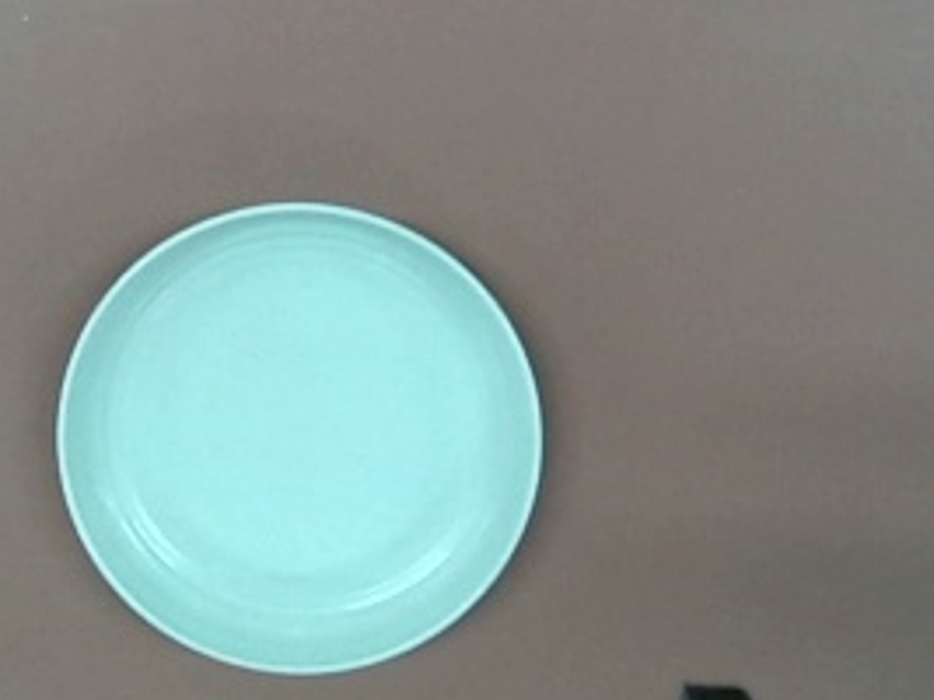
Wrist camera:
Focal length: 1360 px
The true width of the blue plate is 199 mm.
